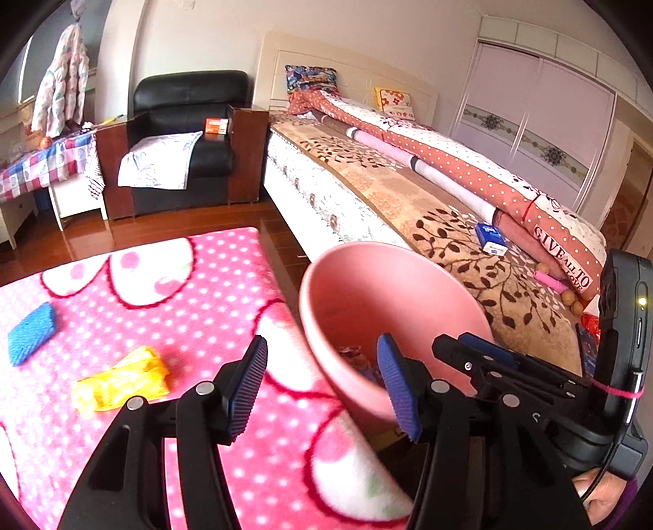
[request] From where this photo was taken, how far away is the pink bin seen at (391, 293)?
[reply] 0.356 m
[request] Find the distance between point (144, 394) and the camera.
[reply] 0.144 m
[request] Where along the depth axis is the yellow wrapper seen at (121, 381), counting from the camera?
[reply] 0.135 m
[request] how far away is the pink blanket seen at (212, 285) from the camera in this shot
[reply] 0.254 m
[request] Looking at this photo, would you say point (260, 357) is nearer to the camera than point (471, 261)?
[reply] Yes
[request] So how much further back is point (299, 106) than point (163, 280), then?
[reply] 1.080 m
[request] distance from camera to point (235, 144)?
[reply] 1.086 m
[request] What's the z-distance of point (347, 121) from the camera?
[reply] 1.007 m
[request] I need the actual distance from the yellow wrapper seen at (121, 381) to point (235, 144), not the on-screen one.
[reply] 1.244 m
